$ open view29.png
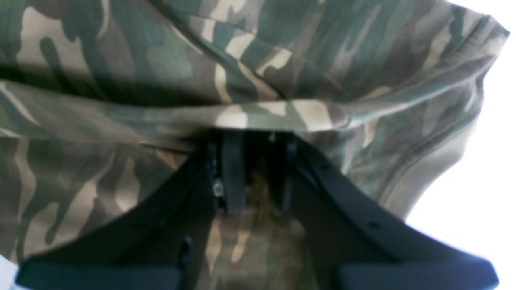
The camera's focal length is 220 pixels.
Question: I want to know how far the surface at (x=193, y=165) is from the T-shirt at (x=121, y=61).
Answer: 6.3 centimetres

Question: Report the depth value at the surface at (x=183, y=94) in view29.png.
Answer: 10.8 centimetres

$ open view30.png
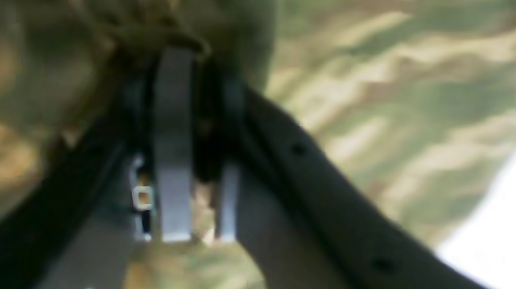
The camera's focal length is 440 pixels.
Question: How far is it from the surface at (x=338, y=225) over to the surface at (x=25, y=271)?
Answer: 4.3 centimetres

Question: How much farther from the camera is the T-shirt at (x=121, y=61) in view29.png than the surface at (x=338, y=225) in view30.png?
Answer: 3.5 centimetres

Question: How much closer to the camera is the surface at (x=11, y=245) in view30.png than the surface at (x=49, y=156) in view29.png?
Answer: 5.6 centimetres

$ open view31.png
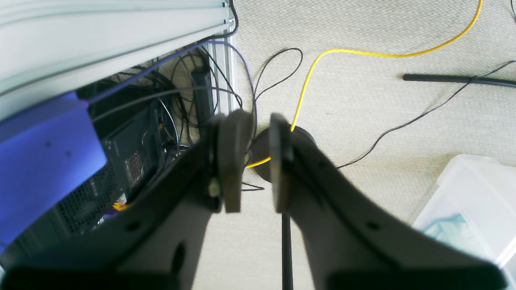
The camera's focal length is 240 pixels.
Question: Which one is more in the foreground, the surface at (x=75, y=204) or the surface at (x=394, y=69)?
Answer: the surface at (x=75, y=204)

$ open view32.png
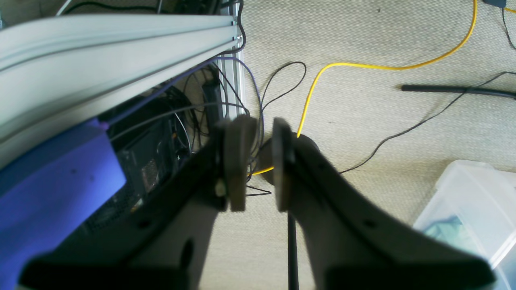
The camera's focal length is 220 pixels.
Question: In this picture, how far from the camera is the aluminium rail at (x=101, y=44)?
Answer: 14.2 centimetres

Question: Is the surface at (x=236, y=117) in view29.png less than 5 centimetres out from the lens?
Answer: no

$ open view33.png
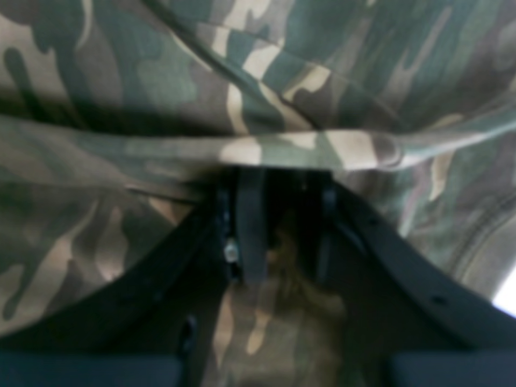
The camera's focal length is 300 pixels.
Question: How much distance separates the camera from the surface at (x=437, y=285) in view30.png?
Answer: 6.0 centimetres

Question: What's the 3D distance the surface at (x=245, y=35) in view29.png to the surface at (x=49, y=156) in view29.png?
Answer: 11.9 centimetres

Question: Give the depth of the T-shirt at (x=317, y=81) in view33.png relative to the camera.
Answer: 10.7 centimetres

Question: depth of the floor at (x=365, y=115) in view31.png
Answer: 65.7 centimetres

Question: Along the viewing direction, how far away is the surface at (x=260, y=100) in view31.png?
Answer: 65.7 centimetres

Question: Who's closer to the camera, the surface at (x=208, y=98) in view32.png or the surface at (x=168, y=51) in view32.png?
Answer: the surface at (x=168, y=51) in view32.png

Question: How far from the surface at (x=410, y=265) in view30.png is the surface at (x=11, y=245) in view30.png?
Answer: 5.4 centimetres

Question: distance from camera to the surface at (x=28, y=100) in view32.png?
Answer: 10.5 centimetres

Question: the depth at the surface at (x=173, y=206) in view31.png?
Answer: 6.5 centimetres

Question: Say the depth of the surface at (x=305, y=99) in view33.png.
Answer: 10.9 centimetres

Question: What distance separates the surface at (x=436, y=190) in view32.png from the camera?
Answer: 73.9 centimetres

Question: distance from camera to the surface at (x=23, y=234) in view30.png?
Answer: 6.0 centimetres

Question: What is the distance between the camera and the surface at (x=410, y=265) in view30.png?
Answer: 6.3 centimetres

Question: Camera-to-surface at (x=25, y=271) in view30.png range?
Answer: 5.4 centimetres

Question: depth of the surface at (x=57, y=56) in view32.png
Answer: 11.6 centimetres

